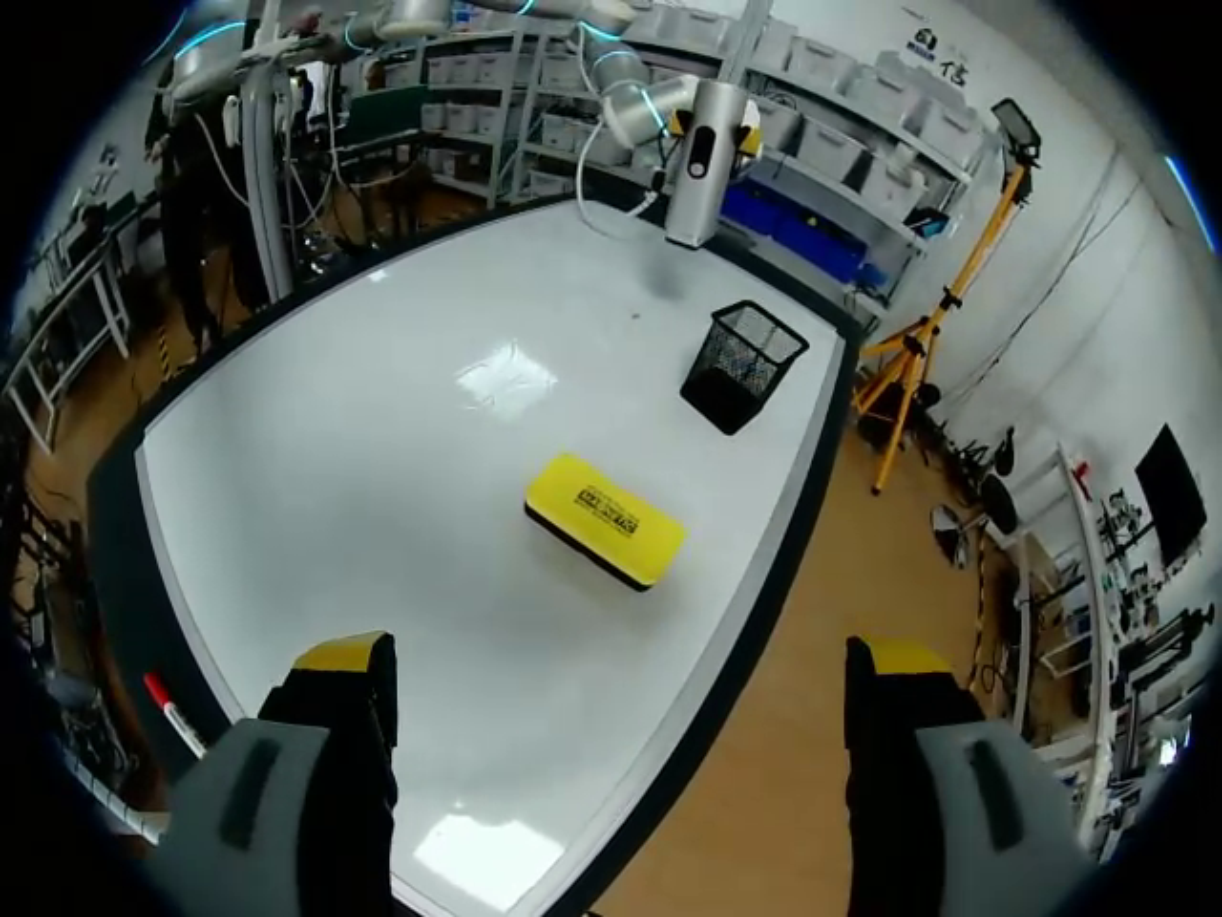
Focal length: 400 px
Wider than 15 centimeters? I mean the pen cup.

no

Identify the one closer to the camera: the eraser or the pen cup.

The closer one is the eraser.

Work out how far the held probe is from the camera's viewpoint.

Estimated at 30.9 centimeters.

What does the eraser measure lengthwise?

I'd say 10.9 centimeters.

Let me check the distance from the eraser near (604, 520) to the held probe near (695, 180).

Estimated: 32.3 centimeters.

